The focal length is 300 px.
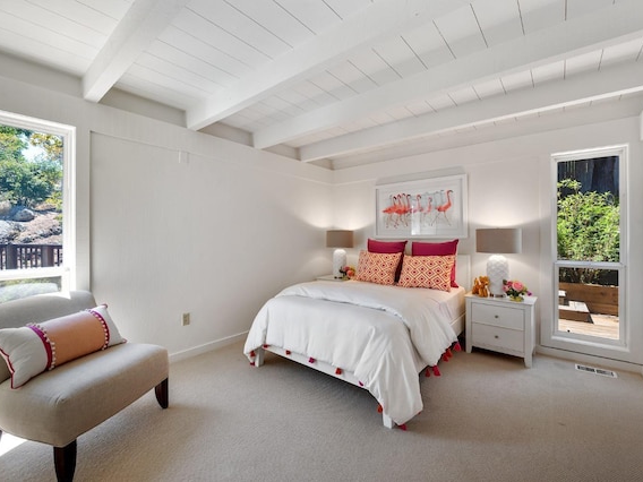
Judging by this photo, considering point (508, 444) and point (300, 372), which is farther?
point (300, 372)

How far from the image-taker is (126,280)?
266 cm

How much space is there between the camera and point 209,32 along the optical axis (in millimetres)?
1873

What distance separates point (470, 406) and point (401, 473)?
85cm

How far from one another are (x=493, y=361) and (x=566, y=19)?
8.89ft

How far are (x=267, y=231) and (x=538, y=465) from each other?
10.4 feet

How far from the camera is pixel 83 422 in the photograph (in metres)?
1.54

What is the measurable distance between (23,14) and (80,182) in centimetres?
107

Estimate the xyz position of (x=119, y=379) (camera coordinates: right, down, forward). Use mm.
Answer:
(-1146, 789, 1731)

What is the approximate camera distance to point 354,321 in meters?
2.14

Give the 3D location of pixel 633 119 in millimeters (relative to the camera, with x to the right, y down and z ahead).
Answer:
(2765, -1077, 2541)

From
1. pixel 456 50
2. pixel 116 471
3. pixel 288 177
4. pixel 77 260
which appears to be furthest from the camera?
pixel 288 177

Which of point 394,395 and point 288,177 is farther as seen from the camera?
point 288,177

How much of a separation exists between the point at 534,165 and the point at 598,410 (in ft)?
7.34

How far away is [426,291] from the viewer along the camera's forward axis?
2.95m

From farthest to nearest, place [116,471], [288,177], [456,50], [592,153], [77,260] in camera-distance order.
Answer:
[288,177] > [592,153] > [77,260] > [456,50] > [116,471]

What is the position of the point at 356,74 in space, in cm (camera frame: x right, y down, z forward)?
(28, -131, 233)

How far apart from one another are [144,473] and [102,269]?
1.62 m

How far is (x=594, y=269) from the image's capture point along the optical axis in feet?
9.30

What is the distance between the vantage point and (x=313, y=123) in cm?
305

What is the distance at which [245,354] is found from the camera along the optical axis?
3021mm

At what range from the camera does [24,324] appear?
1860mm

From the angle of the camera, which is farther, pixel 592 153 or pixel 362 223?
pixel 362 223
